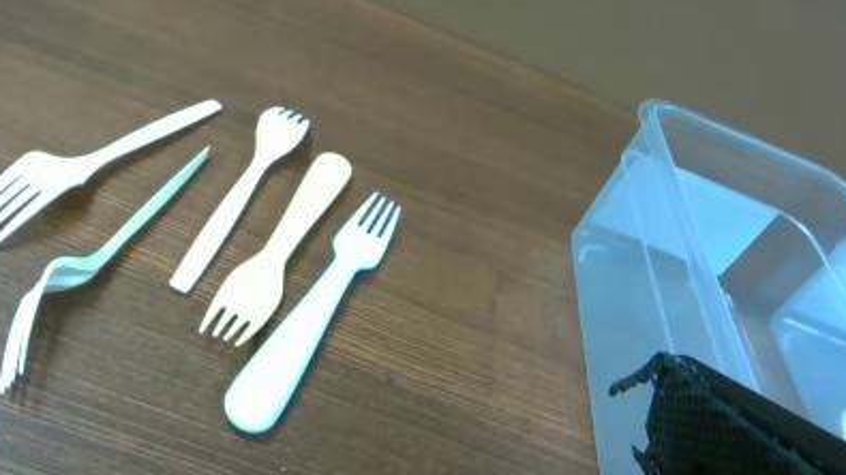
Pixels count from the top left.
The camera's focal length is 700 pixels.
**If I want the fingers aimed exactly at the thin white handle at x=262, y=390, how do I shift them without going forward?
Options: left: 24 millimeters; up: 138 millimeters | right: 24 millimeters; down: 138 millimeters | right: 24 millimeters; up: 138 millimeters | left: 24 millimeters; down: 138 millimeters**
left: 24 millimeters; down: 138 millimeters

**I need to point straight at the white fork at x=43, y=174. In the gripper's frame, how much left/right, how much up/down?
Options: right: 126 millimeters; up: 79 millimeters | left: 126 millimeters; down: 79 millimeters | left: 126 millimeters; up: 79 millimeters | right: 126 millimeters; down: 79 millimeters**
left: 126 millimeters; down: 79 millimeters

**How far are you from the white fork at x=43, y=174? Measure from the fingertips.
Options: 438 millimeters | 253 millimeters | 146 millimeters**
253 millimeters

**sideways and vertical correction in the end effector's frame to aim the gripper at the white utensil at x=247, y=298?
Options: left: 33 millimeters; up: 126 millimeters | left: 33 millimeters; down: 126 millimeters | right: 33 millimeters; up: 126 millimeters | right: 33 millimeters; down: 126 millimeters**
left: 33 millimeters; down: 126 millimeters

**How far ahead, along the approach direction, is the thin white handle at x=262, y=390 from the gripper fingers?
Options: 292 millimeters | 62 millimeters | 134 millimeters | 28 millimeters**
134 millimeters

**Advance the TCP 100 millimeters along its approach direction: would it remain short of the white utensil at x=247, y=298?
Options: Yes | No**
Yes

